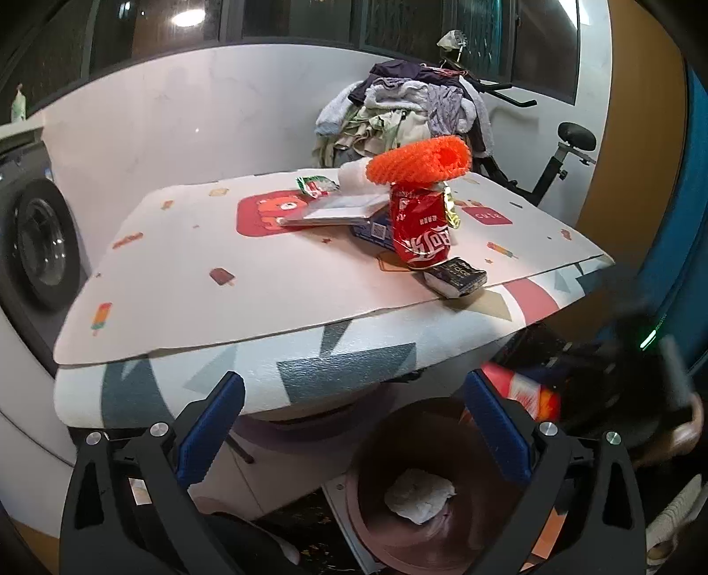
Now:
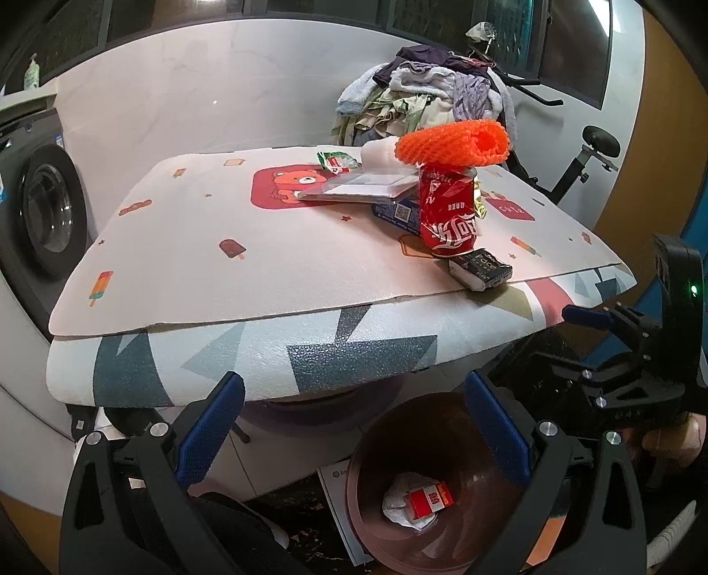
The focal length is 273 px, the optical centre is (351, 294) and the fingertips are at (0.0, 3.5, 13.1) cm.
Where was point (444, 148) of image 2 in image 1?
[408, 167]
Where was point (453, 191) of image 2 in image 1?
[423, 206]
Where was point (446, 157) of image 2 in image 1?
[411, 175]
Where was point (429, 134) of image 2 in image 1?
[395, 155]
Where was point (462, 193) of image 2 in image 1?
[432, 207]
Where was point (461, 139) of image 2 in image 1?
[422, 158]
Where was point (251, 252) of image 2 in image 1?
[239, 279]
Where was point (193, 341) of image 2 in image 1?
[192, 363]
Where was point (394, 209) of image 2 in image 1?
[371, 228]
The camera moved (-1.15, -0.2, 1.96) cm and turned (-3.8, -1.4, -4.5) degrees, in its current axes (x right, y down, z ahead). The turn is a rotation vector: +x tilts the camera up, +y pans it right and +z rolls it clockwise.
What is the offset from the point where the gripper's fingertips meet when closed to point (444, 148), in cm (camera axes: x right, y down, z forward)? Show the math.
In image 1: (408, 167)
Lens distortion: too large to triangulate
Estimated depth ≈ 18.7 cm
Right of the camera ≈ 7.4 cm
Down from the camera ≈ -11.7 cm
From the fingertips = (right, down, depth) - fingertips = (7.4, -11.7, 18.7) - (0.0, 3.5, 13.1) = (7.4, -15.2, 5.6) cm
Would the fingertips close on that exact spot? no
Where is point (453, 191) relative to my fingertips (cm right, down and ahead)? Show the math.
In image 1: (423, 206)
Lens distortion: too large to triangulate
Estimated depth ≈ 23.4 cm
Right of the camera ≈ 9.6 cm
Down from the camera ≈ -9.7 cm
From the fingertips = (right, down, depth) - fingertips = (9.6, -9.7, 23.4) - (0.0, 3.5, 13.1) = (9.6, -13.2, 10.3) cm
Would the fingertips close on that exact spot? no
